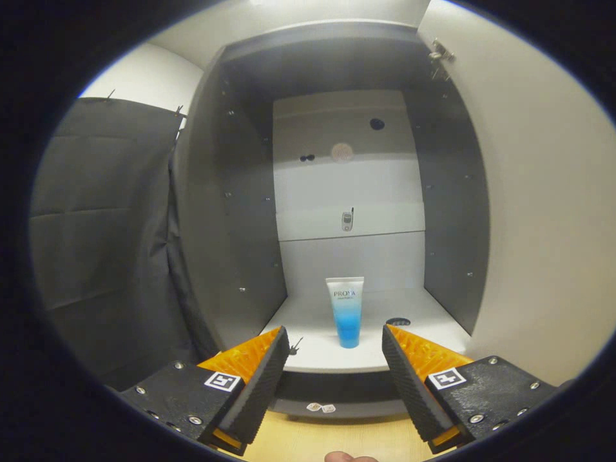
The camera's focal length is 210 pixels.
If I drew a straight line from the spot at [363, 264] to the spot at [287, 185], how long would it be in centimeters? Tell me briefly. Around 26.8 centimetres, point to point.
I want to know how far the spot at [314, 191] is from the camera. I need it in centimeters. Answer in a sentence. It's 46.2 centimetres away.
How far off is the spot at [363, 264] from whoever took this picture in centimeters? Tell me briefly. Close to 45.3 centimetres.
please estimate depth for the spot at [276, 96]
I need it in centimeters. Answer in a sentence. Its depth is about 44.5 centimetres.
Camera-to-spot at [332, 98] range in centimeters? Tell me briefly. About 44.3 centimetres from the camera.
